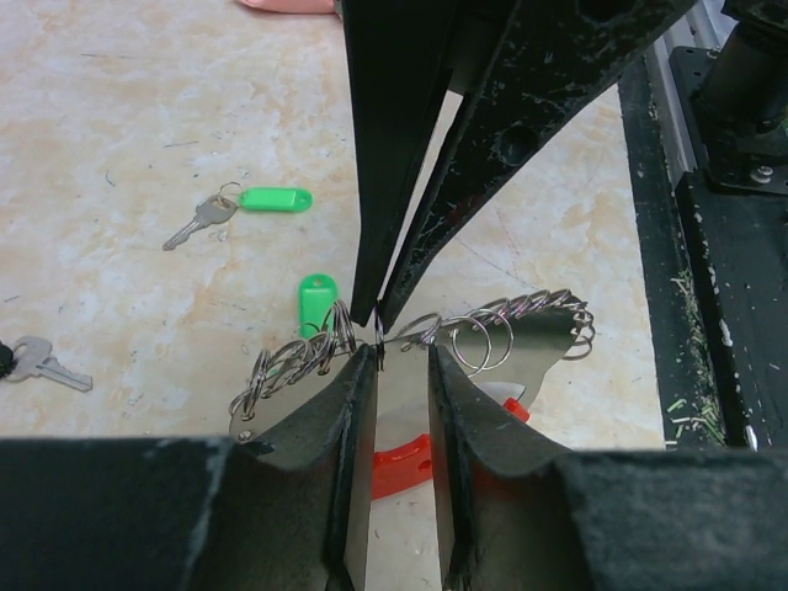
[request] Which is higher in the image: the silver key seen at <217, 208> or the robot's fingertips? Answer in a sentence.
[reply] In the image, the silver key seen at <217, 208> appears higher than the robot's fingertips.
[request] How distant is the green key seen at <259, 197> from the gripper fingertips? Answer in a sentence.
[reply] That's about 0.210 m.
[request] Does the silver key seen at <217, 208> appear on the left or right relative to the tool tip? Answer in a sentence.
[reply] I'd say left.
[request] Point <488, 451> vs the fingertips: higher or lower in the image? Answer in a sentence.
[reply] In the image, point <488, 451> appears lower than the fingertips.
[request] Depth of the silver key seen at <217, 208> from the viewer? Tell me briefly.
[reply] Somewhere near 0.317 m.
